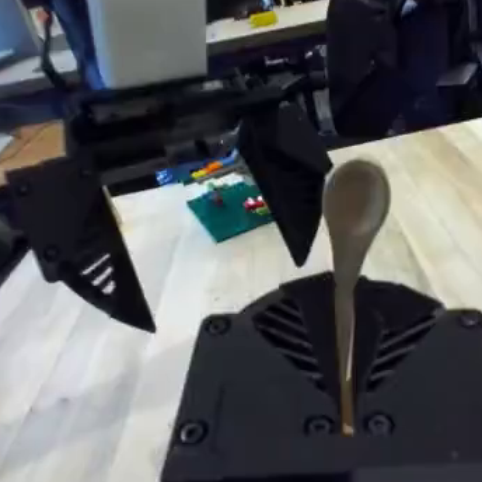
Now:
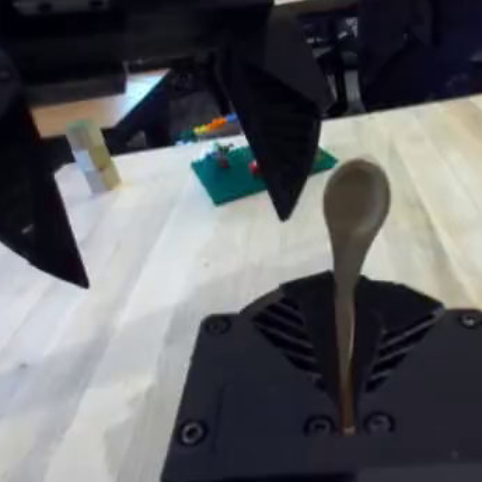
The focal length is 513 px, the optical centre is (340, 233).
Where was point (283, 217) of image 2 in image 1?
[299, 265]
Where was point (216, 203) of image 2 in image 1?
[216, 241]
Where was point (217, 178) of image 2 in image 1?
[214, 215]
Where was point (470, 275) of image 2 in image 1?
[448, 296]
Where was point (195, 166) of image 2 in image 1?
[191, 204]
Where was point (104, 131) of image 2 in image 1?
hidden
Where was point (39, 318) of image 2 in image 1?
[70, 357]
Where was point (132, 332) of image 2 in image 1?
[158, 364]
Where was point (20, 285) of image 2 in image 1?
[45, 326]
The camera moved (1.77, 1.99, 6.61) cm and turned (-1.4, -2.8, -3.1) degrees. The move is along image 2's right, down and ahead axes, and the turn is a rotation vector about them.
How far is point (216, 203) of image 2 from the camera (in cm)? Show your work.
Same point in image 1: (216, 241)
Lens distortion: small
Without the rotation = (216, 241) rotated by (1.4, 2.8, 3.1) degrees = (242, 222)
Parallax in x = 242 - 216 = 26 px
Pixels from centre = 242 - 340 = -98 px
Depth = (focal length × move right - pixels from centre × move ahead) / parallax = (513 × 1.77 - (-98) × 6.61) / 26 = (908.01 - (-647.78)) / 26 = 1555.79 / 26 = 59.8 cm
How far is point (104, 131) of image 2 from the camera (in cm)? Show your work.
Same point in image 1: hidden, so can't triangulate
Depth ≈ 116.1 cm
